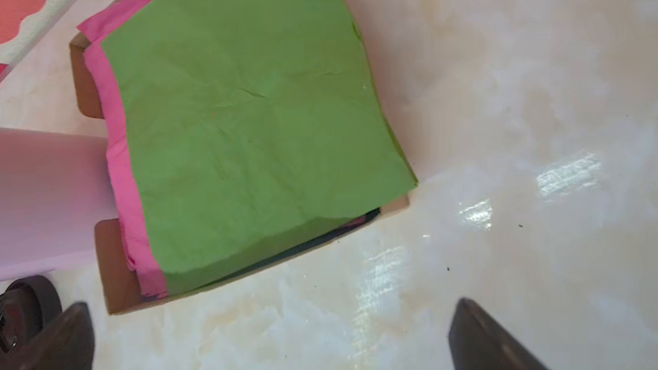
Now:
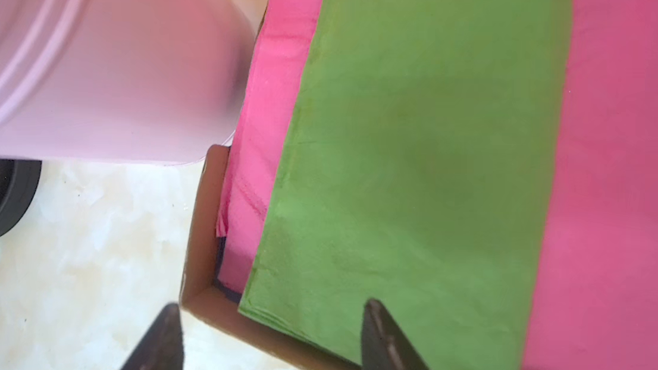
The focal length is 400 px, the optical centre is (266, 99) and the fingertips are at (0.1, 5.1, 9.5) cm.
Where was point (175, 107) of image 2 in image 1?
[66, 211]
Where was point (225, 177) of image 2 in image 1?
[121, 236]
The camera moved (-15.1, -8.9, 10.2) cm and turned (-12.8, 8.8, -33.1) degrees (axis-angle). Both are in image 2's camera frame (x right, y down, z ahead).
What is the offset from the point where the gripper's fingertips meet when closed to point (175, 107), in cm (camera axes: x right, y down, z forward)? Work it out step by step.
In image 1: (66, 211)
Lens distortion: small
Corrected for the turn = (66, 211) rotated by (12.8, -8.8, 33.1) degrees = (-20, -26)
Shift in x = -20 - 175 = -195 px
Pixels from centre = -20 - 266 = -286 px
Depth = (focal length × move right - pixels from centre × move ahead) / shift = (400 × (-15.1) - (-286) × 10.2) / (-195) = (-6040 - (-2917.2)) / (-195) = -3122.8 / (-195) = 16.0 cm
Right of the camera = (x - centre x) × depth / focal length = (175 - 266) × 16.0 / 400 = -3.6 cm
Down from the camera = (y - centre y) × depth / focal length = (107 - 99) × 16.0 / 400 = 0.3 cm
Offset = (right, down, depth) - fingertips = (-3.6, 0.3, 16.0) - (0.1, 5.1, 9.5) = (-3.7, -4.8, 6.5) cm
Would the fingertips close on that exact spot? no
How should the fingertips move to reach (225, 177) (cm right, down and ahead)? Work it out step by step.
In image 1: (121, 236)
Lens distortion: small
Corrected for the turn = (121, 236) rotated by (12.8, -8.8, 33.1) degrees = (25, 31)
Shift in x = 25 - 225 = -200 px
Pixels from centre = 25 - 266 = -241 px
Depth = (focal length × move right - pixels from centre × move ahead) / shift = (400 × (-15.1) - (-241) × 10.2) / (-200) = (-6040 - (-2458.2)) / (-200) = -3581.8 / (-200) = 17.9 cm
Right of the camera ≈ -1.9 cm
Down from the camera ≈ 3.3 cm
Offset = (right, down, depth) - fingertips = (-1.9, 3.3, 17.9) - (0.1, 5.1, 9.5) = (-2.0, -1.8, 8.4) cm
Would the fingertips close on that exact spot? no
